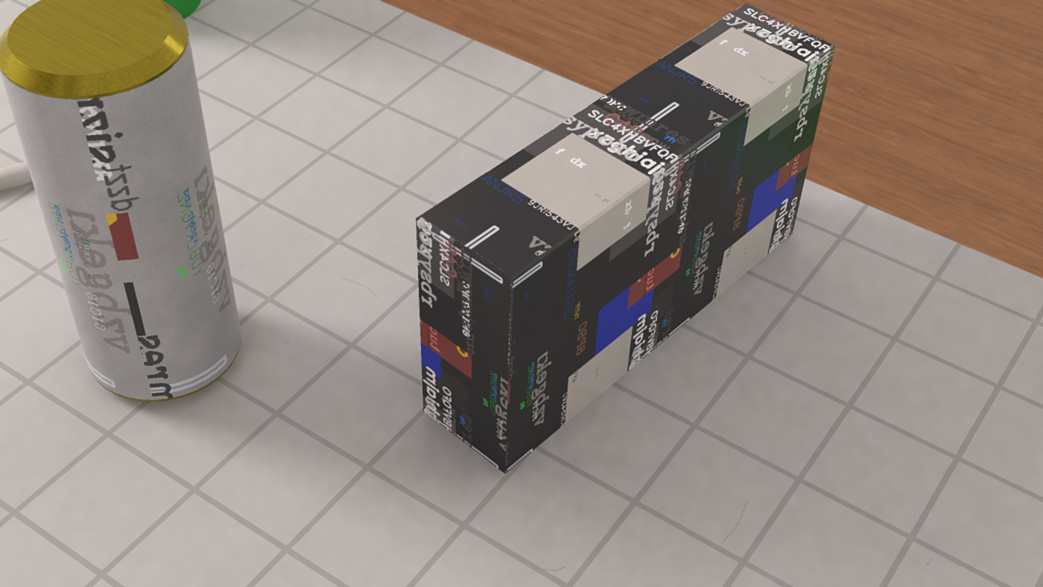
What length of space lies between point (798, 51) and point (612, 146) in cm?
8.6

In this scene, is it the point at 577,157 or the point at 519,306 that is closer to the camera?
the point at 519,306

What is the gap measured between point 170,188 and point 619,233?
0.444ft

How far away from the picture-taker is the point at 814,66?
45.6cm

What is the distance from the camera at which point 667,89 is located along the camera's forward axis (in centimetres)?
43.8

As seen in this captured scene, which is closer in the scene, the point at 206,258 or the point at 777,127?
the point at 206,258

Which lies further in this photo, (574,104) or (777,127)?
(574,104)

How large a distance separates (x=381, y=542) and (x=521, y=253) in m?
0.105

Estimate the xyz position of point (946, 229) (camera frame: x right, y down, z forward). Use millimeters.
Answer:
(571, -86, 1785)

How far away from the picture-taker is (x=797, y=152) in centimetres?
48.3

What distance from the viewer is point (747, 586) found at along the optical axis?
1.334ft

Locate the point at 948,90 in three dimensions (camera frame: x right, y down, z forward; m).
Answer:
(0.646, -0.308, 2.013)

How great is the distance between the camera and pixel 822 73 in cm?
46.4

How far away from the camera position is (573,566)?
410 mm

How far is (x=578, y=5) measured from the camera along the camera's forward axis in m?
2.154

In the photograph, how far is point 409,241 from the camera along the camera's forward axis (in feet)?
1.685

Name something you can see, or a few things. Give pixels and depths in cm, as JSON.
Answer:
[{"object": "box", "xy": [613, 231], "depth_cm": 40.4}]

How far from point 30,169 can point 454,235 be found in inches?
5.01
